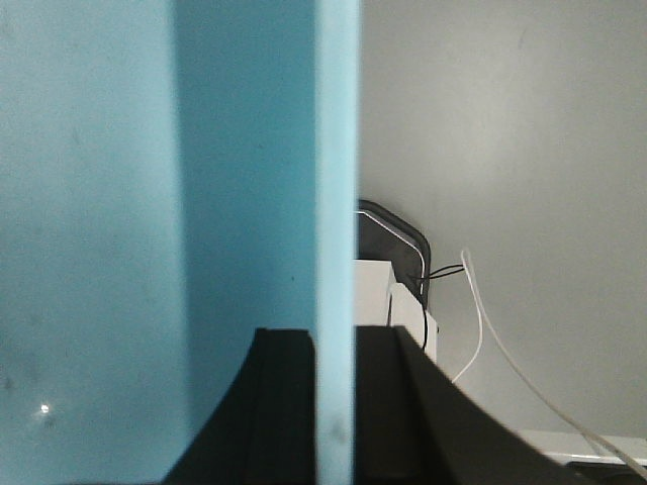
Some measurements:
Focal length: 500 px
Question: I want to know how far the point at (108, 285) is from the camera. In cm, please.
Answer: roughly 20 centimeters

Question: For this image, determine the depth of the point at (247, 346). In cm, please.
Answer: roughly 20 centimeters

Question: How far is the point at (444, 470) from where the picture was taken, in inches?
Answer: roughly 3 inches

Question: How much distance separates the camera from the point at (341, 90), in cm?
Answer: roughly 9 centimeters

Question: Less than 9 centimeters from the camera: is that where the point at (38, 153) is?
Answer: no

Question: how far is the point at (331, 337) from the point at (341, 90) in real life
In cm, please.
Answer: roughly 5 centimeters

